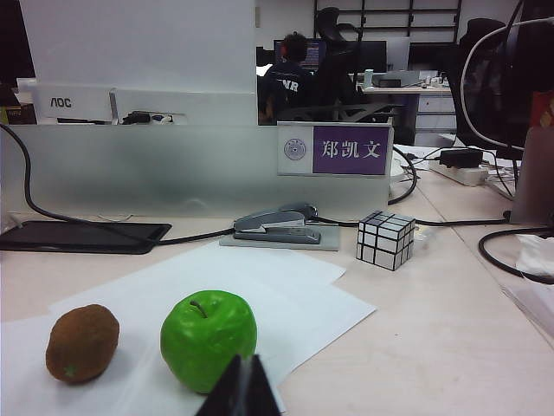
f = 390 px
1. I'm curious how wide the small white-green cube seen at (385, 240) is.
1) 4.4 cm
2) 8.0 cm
2)
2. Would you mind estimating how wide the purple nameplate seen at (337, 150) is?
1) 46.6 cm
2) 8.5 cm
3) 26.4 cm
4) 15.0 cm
2)
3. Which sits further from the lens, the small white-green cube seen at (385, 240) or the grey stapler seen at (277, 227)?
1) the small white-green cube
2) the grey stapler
2)
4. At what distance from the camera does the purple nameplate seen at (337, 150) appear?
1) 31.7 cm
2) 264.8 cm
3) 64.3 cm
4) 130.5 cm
3)
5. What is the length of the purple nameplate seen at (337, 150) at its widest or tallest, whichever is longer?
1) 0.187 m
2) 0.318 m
1)
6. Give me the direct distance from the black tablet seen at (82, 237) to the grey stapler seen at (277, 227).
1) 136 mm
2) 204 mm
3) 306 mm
3)
